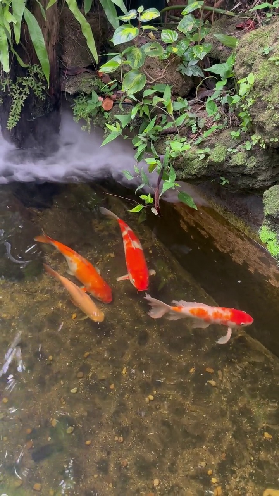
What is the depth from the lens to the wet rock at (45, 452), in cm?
252.5
